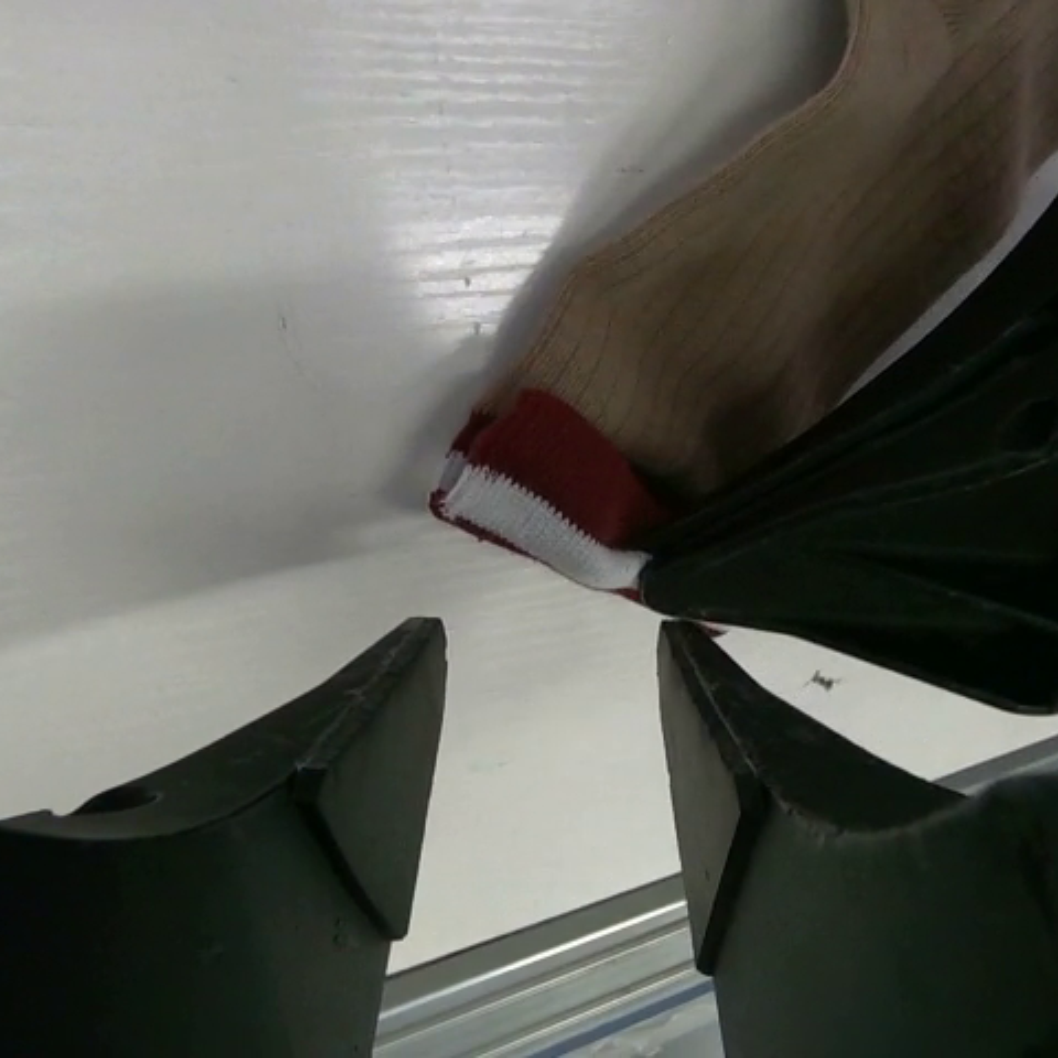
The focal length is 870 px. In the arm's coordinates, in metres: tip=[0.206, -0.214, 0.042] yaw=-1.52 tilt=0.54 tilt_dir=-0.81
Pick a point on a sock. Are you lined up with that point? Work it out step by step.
Sock: at (717, 329)
Going straight down, the gripper lands at: (494, 556)
Error right in the picture: about 0.050 m
Error up in the picture: about 0.039 m
Picture right, in the arm's axes = (cos(yaw), sin(yaw)) = (cos(-1.52), sin(-1.52)) = (0.051, -0.999)
Picture up, in the arm's axes = (-sin(yaw), cos(yaw)) = (0.999, 0.051)
Move = error right * picture right + error up * picture up = 0.050 * (0.051, -0.999) + 0.039 * (0.999, 0.051) = (0.042, -0.048) m
Goal = tip + move = (0.206, -0.214) + (0.042, -0.048) = (0.248, -0.262) m
Distance to move = sqrt(0.042^2 + (-0.048)^2) = 0.064 m
Lined up (within 0.02 m)? 0.064 >= 0.02, so no
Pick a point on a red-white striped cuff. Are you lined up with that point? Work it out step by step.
Red-white striped cuff: at (536, 483)
Going straight down, the gripper lands at: (494, 556)
Error right in the picture: about 0.008 m
Error up in the picture: about 0.017 m
Picture right, in the arm's axes = (cos(yaw), sin(yaw)) = (cos(-1.52), sin(-1.52)) = (0.051, -0.999)
Picture up, in the arm's axes = (-sin(yaw), cos(yaw)) = (0.999, 0.051)
Move = error right * picture right + error up * picture up = 0.008 * (0.051, -0.999) + 0.017 * (0.999, 0.051) = (0.017, -0.007) m
Goal = tip + move = (0.206, -0.214) + (0.017, -0.007) = (0.223, -0.221) m
Distance to move = sqrt(0.017^2 + (-0.007)^2) = 0.018 m
Lined up (within 0.02 m)? 0.018 < 0.02, so yes
